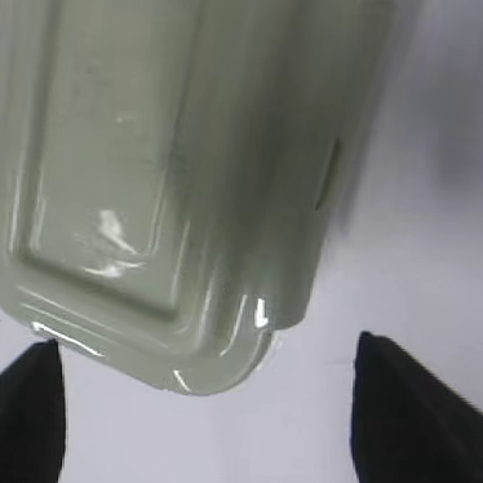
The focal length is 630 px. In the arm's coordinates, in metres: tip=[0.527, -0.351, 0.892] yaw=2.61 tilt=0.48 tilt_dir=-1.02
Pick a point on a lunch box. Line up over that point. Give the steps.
Lunch box: pixel (172, 158)
Where the gripper would land: (274, 317)
Gap right in the picture ≈ -0.028 m
Gap up in the picture ≈ 0.039 m
Picture right, in the arm's axes = (cos(yaw), sin(yaw)) = (cos(2.61), sin(2.61)) = (-0.862, 0.507)
Picture up, in the arm's axes = (-sin(yaw), cos(yaw)) = (-0.507, -0.862)
Move = gap right × picture right + gap up × picture up = -0.028 × (-0.862, 0.507) + 0.039 × (-0.507, -0.862) = (0.004, -0.048) m
Goal = tip + move = (0.527, -0.351) + (0.004, -0.048) = (0.531, -0.399) m
Distance to move = √(0.004² + (-0.048)²) = 0.048 m
Lined up to begin with (within 0.02 m)? 0.048 ≥ 0.02, so no
